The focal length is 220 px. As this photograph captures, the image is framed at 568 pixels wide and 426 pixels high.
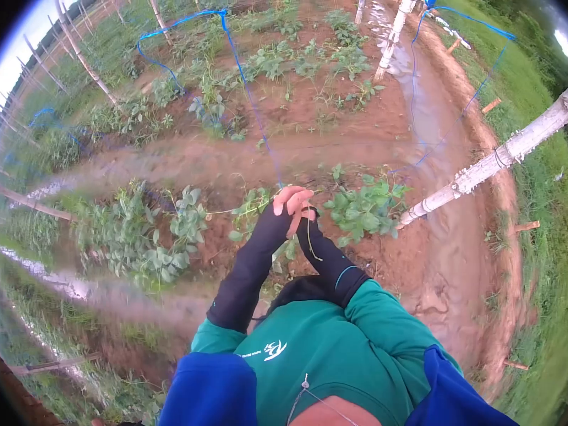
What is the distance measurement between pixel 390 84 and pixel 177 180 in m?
1.862

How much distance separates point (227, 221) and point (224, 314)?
3.160 feet

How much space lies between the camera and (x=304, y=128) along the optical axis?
4.877 ft

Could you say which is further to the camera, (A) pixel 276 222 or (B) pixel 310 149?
(B) pixel 310 149

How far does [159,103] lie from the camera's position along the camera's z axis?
4.915ft

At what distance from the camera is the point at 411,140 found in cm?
148.1

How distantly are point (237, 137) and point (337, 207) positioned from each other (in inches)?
36.93

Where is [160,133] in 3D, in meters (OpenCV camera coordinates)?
(-1.084, -0.692, 1.595)

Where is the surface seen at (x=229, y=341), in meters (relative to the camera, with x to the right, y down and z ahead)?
(-0.097, 0.219, 0.322)

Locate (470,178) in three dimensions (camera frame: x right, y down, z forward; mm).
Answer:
(576, -114, 488)

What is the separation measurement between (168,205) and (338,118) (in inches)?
53.61

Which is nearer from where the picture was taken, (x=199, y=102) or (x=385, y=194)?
(x=385, y=194)

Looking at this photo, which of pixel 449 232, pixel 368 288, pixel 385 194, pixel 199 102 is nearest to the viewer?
pixel 368 288

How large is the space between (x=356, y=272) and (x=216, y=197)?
1170mm

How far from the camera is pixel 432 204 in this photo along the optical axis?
71.8cm

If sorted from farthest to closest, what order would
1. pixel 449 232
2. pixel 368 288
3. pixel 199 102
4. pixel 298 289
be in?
pixel 199 102 → pixel 449 232 → pixel 298 289 → pixel 368 288

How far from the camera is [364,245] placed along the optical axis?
1.178 metres

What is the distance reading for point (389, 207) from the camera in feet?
3.540

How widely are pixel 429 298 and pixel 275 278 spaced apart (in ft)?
3.542

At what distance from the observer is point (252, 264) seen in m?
0.373

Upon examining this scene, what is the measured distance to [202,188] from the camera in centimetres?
144.5

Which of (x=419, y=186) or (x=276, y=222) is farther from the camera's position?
(x=419, y=186)

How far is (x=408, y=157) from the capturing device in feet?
4.639
